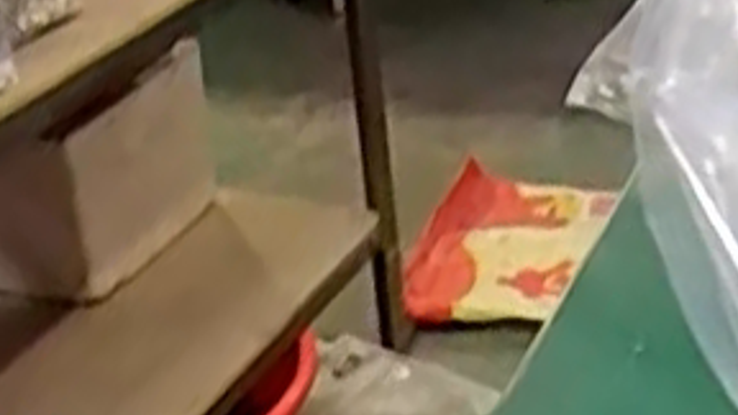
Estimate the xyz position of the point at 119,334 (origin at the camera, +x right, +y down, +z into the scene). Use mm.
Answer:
(-277, 141, 1609)

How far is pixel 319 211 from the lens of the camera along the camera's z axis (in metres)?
1.699

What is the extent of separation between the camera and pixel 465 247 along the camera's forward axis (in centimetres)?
199.2

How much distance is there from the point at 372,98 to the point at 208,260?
0.299 m

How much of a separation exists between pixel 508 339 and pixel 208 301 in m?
0.377

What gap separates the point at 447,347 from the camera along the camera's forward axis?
1.776 m

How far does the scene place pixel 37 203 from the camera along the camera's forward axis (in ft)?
5.037

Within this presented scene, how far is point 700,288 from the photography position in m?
0.324

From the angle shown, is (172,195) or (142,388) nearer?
(142,388)

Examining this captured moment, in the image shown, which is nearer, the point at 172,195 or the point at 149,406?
the point at 149,406

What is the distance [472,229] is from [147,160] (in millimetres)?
557

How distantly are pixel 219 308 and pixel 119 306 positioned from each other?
11.6 cm

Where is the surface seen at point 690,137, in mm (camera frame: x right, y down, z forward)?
(68, -15, 316)

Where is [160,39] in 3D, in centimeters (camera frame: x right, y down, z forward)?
(-23.6, -18.9, 164.7)

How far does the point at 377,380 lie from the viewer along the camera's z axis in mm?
1746

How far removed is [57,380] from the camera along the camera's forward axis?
156.8 centimetres

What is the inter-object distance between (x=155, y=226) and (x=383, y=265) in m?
0.296

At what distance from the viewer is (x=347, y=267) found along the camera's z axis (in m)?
1.648

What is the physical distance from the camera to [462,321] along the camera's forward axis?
181.7 centimetres

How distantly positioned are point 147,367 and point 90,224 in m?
0.168

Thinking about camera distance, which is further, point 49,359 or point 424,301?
point 424,301
